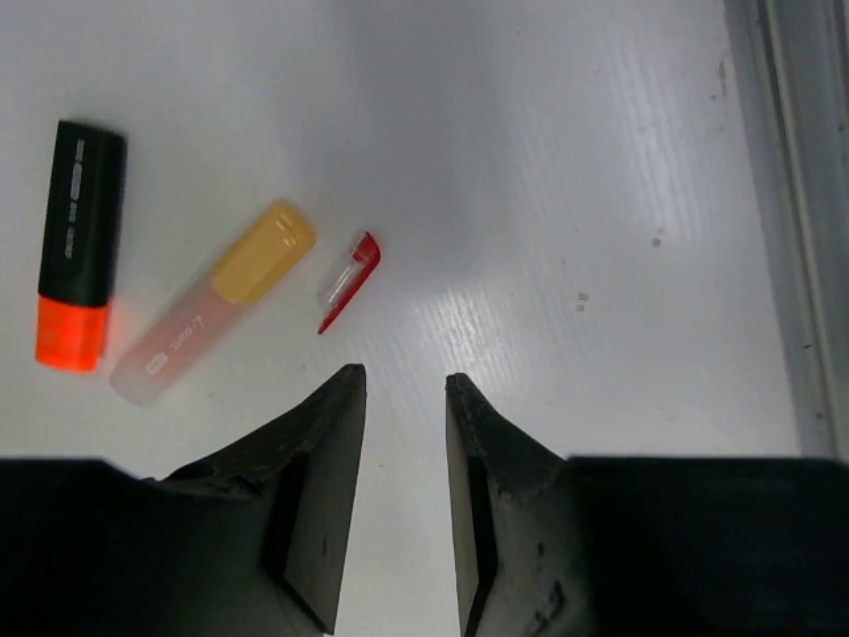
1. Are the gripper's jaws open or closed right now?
The gripper is open, with a gap between its two jaws.
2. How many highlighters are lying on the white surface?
There are two highlighters.
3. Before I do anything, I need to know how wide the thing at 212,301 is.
23 millimeters
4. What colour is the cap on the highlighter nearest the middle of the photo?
Yellow-orange
